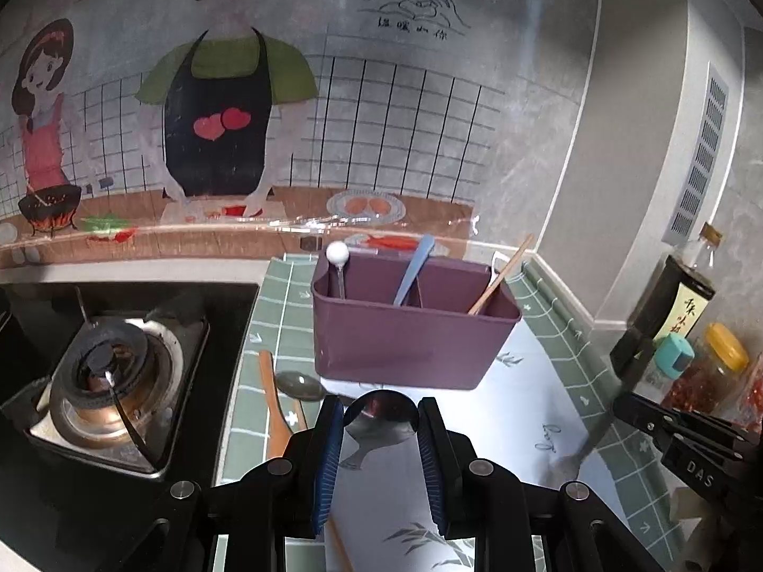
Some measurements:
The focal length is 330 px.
[request] Estimate the distance between the camera and the wooden stick at (478, 304).
[reply] Approximately 32.6 centimeters
[request] Teleop here, how wide is the purple holder so I can set the jaws?
[reply] Approximately 11.0 centimeters
[request] How long would the purple holder be if I held it up to a ruler?
[reply] Approximately 17.8 centimeters
[request] Work out how far the purple holder at (422, 342) is from the wooden stick at (478, 304).
[reply] Approximately 8.1 centimeters
